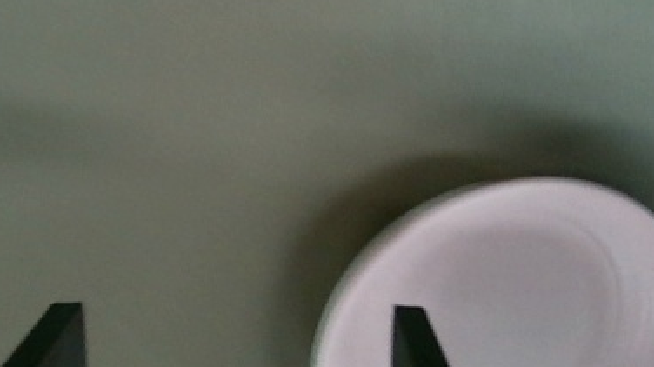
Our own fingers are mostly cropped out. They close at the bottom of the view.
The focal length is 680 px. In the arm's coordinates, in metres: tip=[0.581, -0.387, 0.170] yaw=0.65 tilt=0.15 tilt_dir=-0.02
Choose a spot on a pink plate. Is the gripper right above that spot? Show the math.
Pink plate: pixel (553, 286)
Spot straight below the gripper: (217, 170)
Offset right in the image ≈ 0.165 m
Offset up in the image ≈ -0.062 m
Image right, in the arm's axes = (cos(yaw), sin(yaw)) = (cos(0.65), sin(0.65)) = (0.796, 0.605)
Image up, in the arm's axes = (-sin(yaw), cos(yaw)) = (-0.605, 0.796)
Move = offset right × image right + offset up × image up = 0.165 × (0.796, 0.605) + (-0.062) × (-0.605, 0.796) = (0.169, 0.050) m
Goal = tip + move = (0.581, -0.387) + (0.169, 0.050) = (0.750, -0.337) m
Distance to move = √(0.169² + 0.050²) = 0.176 m
Lined up (within 0.02 m)? 0.176 ≥ 0.02, so no
